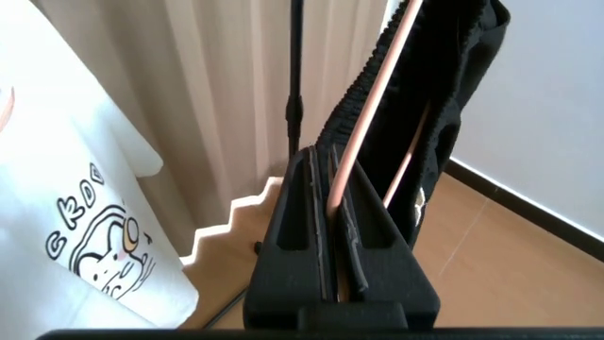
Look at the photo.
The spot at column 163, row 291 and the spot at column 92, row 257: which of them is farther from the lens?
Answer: spot at column 163, row 291
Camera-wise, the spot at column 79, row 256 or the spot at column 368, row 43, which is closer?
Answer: spot at column 79, row 256
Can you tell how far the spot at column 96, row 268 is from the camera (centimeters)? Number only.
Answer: 40.8
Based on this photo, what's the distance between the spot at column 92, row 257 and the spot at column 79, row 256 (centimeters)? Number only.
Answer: 2.5
